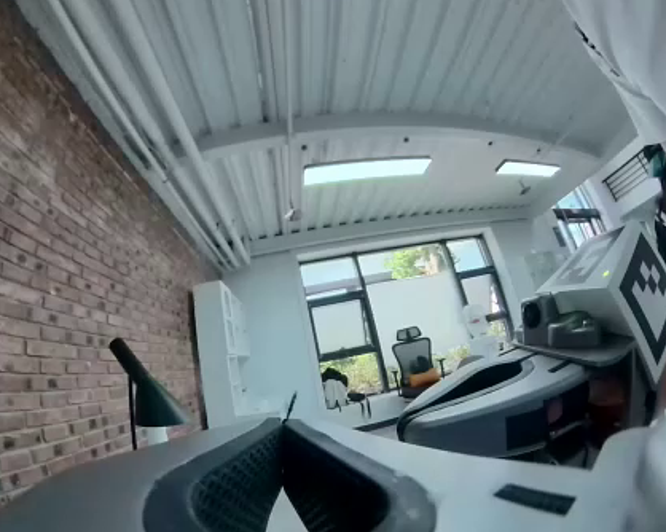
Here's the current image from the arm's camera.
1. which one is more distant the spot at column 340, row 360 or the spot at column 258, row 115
The spot at column 340, row 360 is further away.
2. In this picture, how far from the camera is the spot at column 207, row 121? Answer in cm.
It's 160 cm away.
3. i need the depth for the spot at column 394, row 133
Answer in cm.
Somewhere near 202 cm.
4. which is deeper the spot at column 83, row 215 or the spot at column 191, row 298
My answer is the spot at column 191, row 298.
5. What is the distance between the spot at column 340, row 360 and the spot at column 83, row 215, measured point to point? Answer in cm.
I get 341 cm.
